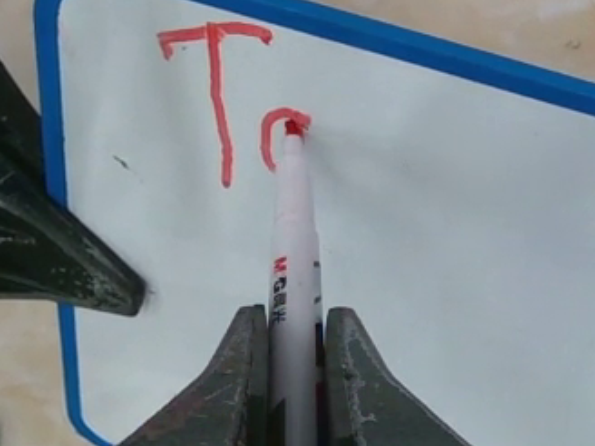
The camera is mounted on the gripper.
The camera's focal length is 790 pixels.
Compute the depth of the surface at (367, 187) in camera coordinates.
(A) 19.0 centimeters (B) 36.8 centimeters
A
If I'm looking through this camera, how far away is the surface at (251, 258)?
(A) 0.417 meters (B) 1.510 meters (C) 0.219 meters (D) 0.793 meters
C
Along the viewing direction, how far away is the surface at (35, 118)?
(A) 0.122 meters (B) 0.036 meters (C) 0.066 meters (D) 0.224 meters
D
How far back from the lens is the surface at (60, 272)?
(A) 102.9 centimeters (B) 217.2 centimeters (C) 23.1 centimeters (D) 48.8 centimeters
C
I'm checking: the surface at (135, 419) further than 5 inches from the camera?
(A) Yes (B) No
A
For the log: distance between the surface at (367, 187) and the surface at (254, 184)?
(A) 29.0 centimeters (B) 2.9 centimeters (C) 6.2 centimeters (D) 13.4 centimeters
B
